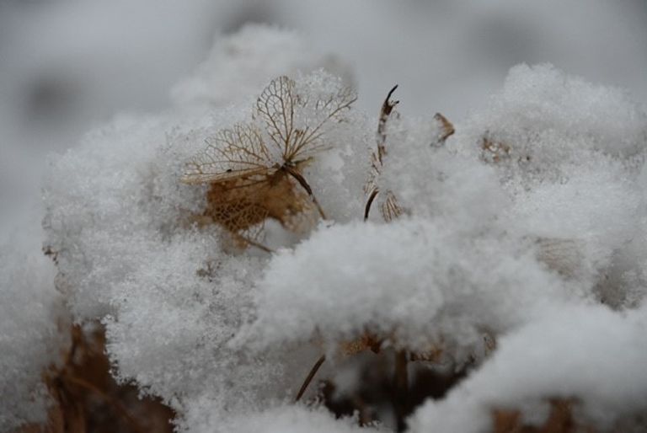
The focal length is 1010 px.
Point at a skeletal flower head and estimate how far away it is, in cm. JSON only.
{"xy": [270, 154], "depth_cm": 16.6}
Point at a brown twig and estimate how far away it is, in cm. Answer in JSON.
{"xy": [310, 376], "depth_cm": 16.2}
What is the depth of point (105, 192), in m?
0.176
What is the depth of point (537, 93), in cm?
17.5
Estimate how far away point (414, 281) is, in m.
0.139
